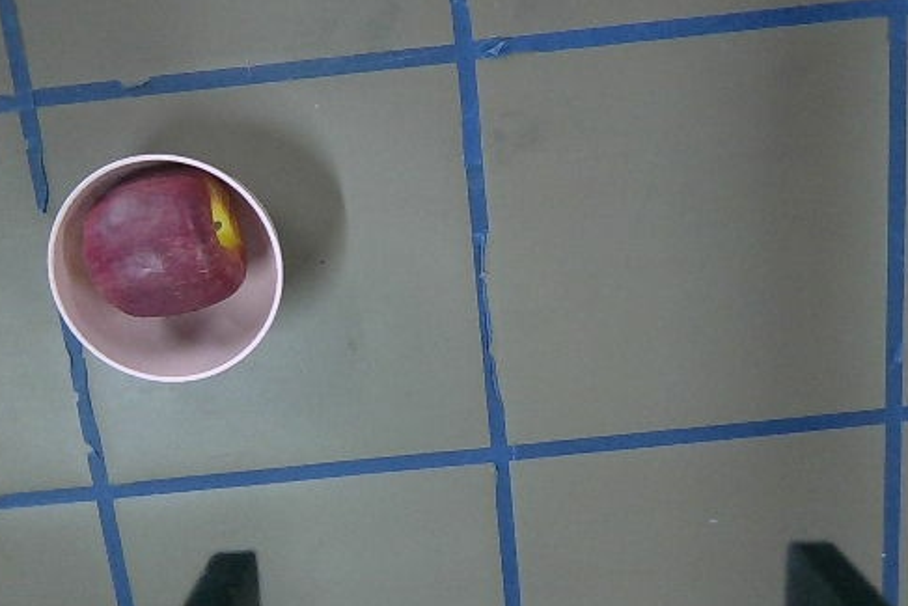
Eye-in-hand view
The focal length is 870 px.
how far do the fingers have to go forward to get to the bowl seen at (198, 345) 316 mm.
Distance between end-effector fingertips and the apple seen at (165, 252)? 320 mm.
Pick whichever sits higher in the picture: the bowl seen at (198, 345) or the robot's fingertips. The bowl seen at (198, 345).
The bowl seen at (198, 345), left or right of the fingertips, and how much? Left by 156 mm.
